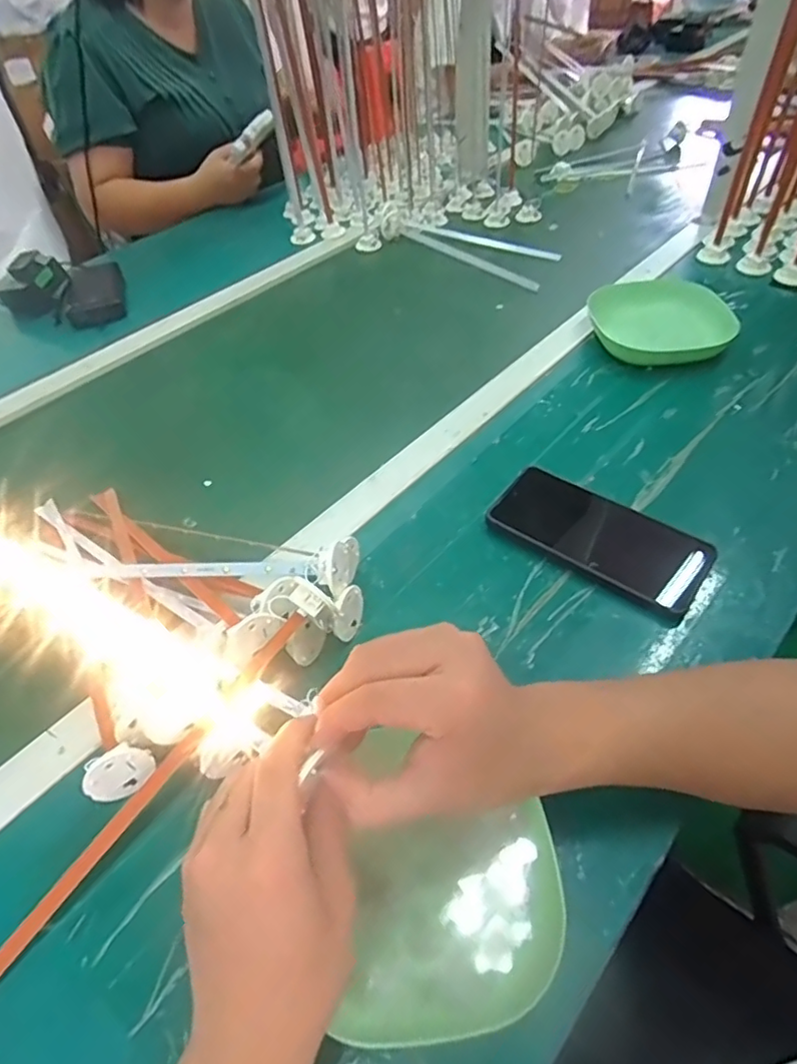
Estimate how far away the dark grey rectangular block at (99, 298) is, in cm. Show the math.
Edge pixels: (97, 259), (97, 327)
True size: about 9.7 cm
Size in pixels = 327 - 259 = 68 px
Focal length: about 590 px
Depth = focal length * true size / size in pixels = 590 * 9.7 / 68 = 84.2 cm
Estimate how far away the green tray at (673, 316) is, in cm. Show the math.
Edge pixels: (593, 331), (735, 313)
True size: about 15.7 cm
Size in pixels = sqrt((735 - 593)^2 + (331 - 313)^2) = 143 px
Depth = focal length * true size / size in pixels = 590 * 15.7 / 143 = 64.8 cm
